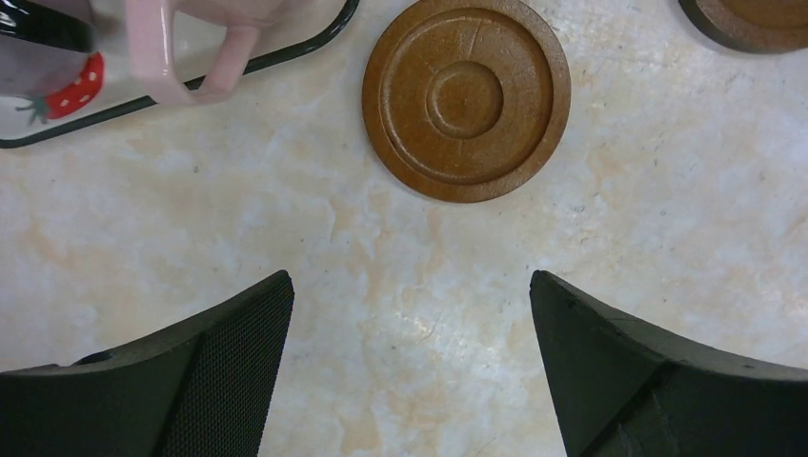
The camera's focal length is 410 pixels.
If the goal is to get the pale pink cup at pixel x=144, y=23 farther from the photo's vertical midline, should I tap its left or right side?

Right.

If the gripper slid straight sideways into the pale pink cup at pixel x=144, y=23, which side of the pale pink cup at pixel x=144, y=23, as the camera sees it, would take the hit, right or left?

Right.

